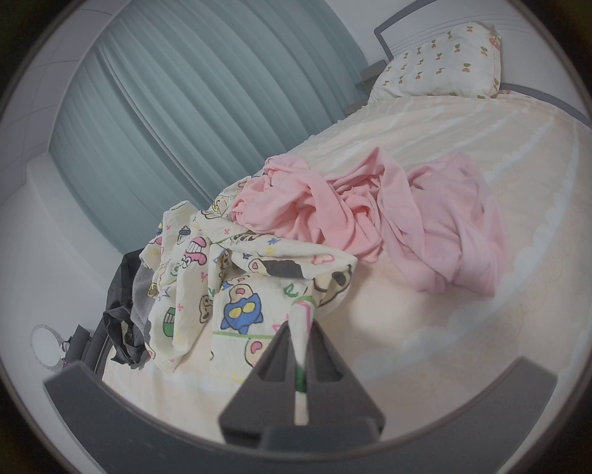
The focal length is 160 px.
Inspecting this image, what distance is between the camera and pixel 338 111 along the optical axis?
1.03m

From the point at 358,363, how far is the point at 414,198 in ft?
0.39

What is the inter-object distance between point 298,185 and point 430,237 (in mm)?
110

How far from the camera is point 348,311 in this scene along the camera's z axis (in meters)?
0.10

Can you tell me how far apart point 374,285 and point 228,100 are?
137.6 cm

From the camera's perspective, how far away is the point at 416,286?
0.08 m

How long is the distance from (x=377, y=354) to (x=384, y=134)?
36.1 cm

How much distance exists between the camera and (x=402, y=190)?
0.350 feet

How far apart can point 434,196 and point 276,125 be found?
1.24 m

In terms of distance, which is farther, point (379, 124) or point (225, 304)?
point (379, 124)

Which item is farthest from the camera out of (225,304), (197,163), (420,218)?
(197,163)

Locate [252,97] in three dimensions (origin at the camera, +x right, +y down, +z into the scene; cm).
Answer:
(-30.7, -99.2, 88.2)

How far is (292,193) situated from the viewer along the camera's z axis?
13.9cm

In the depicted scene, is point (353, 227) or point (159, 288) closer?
point (353, 227)

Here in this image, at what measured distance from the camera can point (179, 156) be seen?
1.03 m

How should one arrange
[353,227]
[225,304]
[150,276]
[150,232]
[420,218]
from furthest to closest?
1. [150,232]
2. [150,276]
3. [225,304]
4. [353,227]
5. [420,218]

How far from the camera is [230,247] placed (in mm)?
163

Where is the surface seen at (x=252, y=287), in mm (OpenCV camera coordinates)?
(-44, 51, 157)

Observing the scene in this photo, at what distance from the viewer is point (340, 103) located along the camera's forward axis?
3.306ft

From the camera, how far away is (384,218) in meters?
0.11

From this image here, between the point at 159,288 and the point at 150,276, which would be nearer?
the point at 159,288

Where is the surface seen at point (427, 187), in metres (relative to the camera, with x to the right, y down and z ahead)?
(0.107, -0.041, 0.104)

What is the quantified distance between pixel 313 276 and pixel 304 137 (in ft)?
4.15
